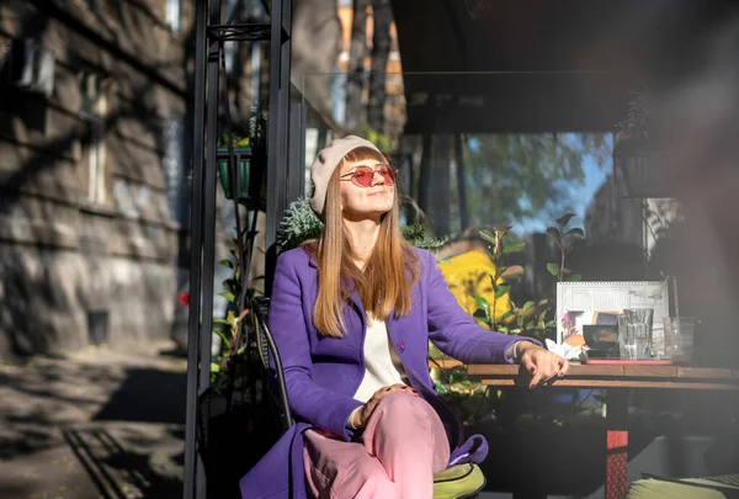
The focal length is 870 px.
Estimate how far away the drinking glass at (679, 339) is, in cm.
338.5
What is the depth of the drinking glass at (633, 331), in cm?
338.7
